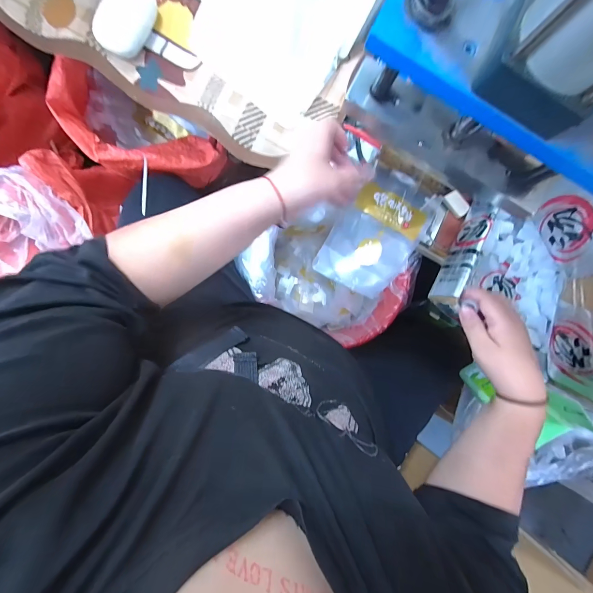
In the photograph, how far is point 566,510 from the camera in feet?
4.204

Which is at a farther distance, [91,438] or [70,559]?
[91,438]

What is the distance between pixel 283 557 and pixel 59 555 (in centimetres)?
11.9

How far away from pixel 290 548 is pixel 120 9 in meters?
0.601

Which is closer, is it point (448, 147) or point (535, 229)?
point (448, 147)

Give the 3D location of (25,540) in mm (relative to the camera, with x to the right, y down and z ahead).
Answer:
(-109, 98, 121)

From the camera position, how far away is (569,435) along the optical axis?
732mm

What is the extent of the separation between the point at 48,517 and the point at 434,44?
0.353 m

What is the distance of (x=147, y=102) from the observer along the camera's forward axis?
0.417 metres

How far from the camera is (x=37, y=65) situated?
22.88 inches

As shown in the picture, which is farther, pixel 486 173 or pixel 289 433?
pixel 486 173

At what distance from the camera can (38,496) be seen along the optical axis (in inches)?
5.20

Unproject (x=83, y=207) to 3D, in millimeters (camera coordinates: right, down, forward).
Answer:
(-386, -162, 543)

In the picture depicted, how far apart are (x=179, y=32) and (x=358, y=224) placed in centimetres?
36.2

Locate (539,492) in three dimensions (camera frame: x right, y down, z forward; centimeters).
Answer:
(105.9, 85.4, 130.5)

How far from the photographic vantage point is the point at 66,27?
39.0 cm

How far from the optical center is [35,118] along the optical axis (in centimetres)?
61.0

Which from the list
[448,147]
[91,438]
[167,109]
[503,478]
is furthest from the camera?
[167,109]

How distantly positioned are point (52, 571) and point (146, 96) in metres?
0.498

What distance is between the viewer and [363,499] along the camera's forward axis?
23.2 cm

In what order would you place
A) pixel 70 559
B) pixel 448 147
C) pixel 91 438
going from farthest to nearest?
pixel 448 147, pixel 91 438, pixel 70 559

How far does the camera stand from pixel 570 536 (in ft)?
4.087

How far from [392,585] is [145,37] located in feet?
2.054
